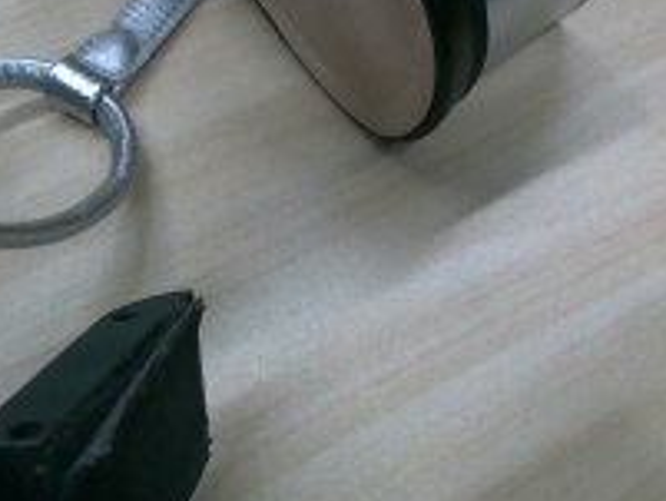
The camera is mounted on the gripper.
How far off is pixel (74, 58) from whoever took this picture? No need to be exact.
0.14 m
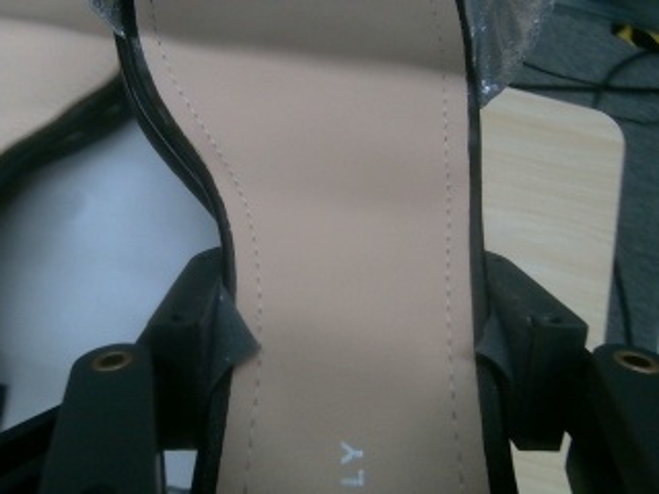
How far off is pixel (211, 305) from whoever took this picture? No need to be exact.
0.07 m
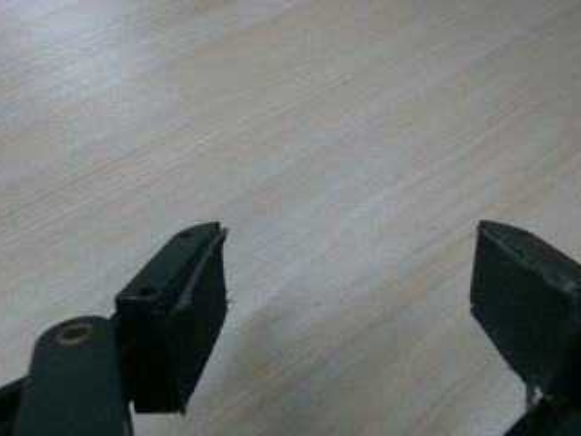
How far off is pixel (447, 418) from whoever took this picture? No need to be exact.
0.11 m
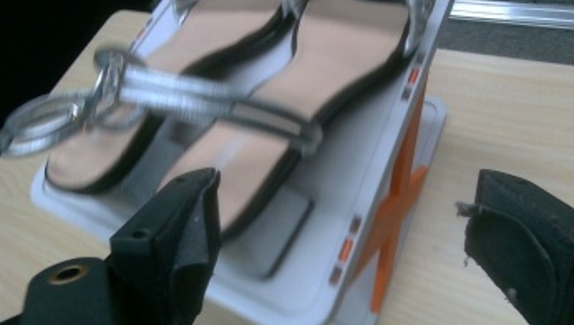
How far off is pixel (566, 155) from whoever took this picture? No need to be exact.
0.32 m
